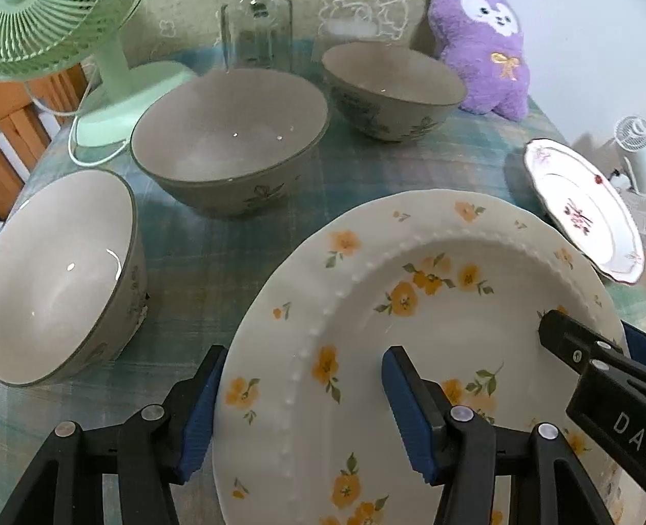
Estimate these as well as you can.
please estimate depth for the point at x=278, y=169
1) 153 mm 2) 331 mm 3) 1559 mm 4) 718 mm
1
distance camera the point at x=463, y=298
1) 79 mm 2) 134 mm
2
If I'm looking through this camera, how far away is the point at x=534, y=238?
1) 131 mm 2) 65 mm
1
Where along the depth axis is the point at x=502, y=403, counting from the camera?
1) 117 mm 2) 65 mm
1
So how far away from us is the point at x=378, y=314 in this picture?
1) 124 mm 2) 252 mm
1
